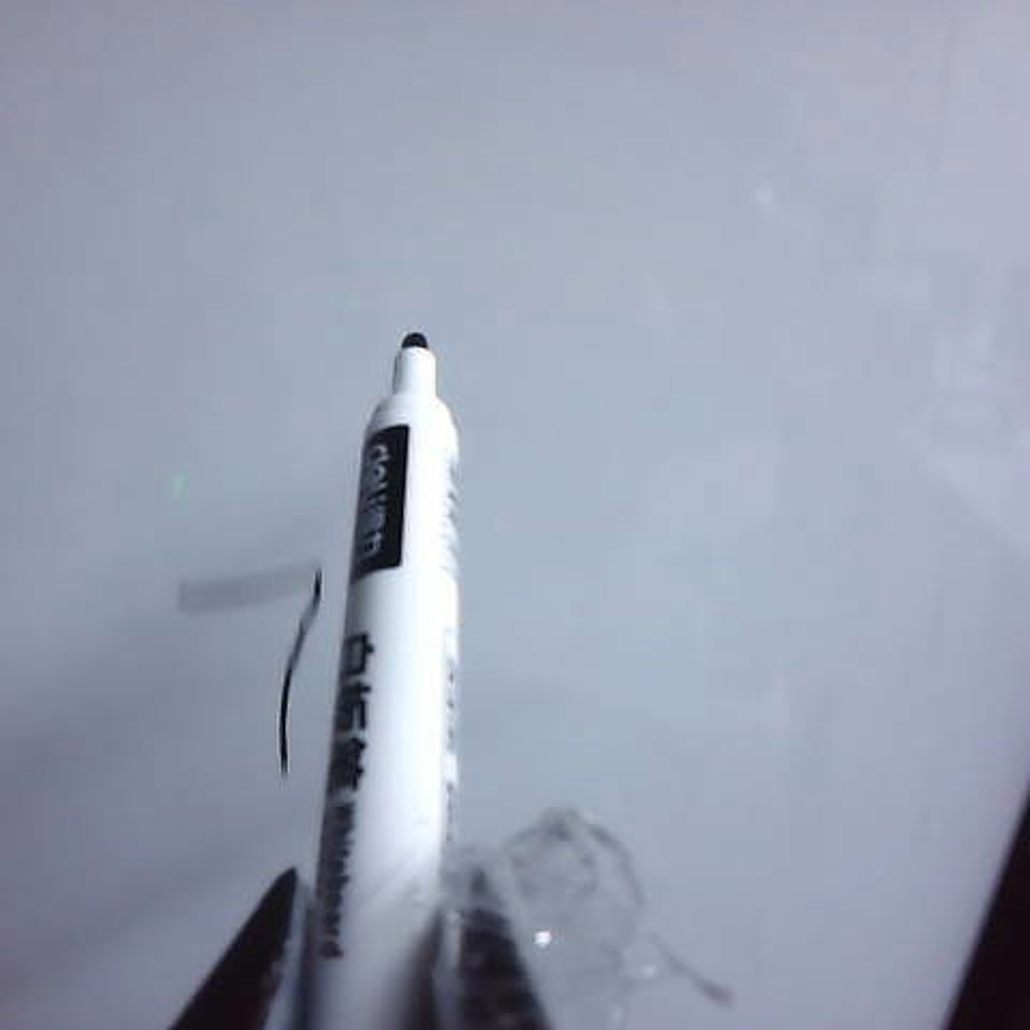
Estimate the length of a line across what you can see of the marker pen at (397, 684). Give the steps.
Physical size ≈ 1.3 cm
Edges: (337, 678), (454, 691)
Apparent size = √((454 − 337)² + (691 − 678)²) = 118 px
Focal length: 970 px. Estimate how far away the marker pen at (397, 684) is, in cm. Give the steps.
Distance from the camera = focal length × physical size ÷ apparent size = 970 × 1.3 ÷ 118 = 10.7 cm
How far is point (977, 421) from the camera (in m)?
0.330
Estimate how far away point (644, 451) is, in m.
0.358
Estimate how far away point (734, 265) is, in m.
0.333
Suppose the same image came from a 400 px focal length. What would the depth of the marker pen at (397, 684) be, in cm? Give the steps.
Distance from the camera = focal length × physical size ÷ apparent size = 400 × 1.3 ÷ 118 = 4.4 cm
